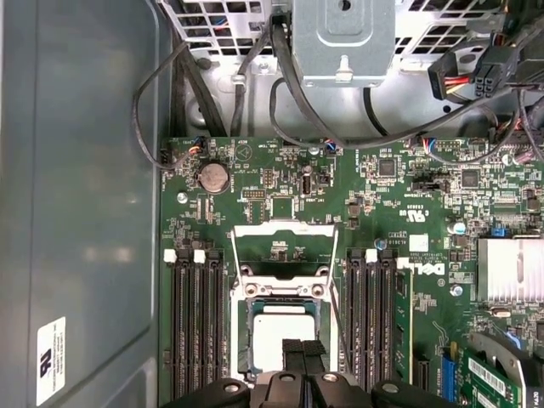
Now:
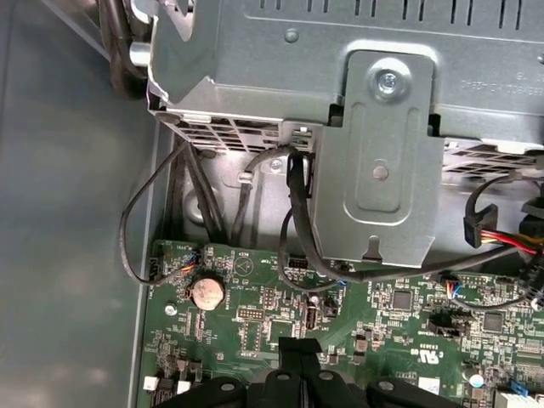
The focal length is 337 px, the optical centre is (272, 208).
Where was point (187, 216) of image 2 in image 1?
[190, 121]
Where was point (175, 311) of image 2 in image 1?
[186, 199]
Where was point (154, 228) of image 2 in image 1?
[161, 128]
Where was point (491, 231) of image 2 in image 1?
[453, 77]
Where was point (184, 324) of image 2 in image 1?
[195, 209]
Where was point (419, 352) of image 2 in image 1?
[407, 212]
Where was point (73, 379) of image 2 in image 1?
[105, 217]
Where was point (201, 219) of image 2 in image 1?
[202, 121]
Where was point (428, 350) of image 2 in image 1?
[415, 210]
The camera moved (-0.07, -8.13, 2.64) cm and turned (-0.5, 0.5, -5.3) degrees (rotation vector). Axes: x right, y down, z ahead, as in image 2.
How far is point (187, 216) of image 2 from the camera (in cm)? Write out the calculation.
Match in image 1: (190, 121)
Lens distortion: small
With the camera's turn undone = (190, 121) rotated by (0.5, -0.5, 5.3) degrees = (195, 110)
Shift in y = 110 - 216 = -106 px
Pixels from centre = 110 - 208 = -98 px
Depth = (focal length * move down - pixels from centre * move ahead) / shift = (337 * (-8.13) - (-98) * 2.64) / (-106) = (-2739.81 - (-258.72)) / (-106) = -2481.09 / (-106) = 23.4 cm
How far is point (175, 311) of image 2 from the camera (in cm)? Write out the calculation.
Match in image 1: (186, 199)
Lens distortion: small
With the camera's turn undone = (186, 199) rotated by (0.5, -0.5, 5.3) degrees = (184, 188)
Shift in y = 188 - 311 = -123 px
Pixels from centre = 188 - 208 = -20 px
Depth = (focal length * move down - pixels from centre * move ahead) / shift = (337 * (-8.13) - (-20) * 2.64) / (-123) = (-2739.81 - (-52.8)) / (-123) = -2687.01 / (-123) = 21.8 cm
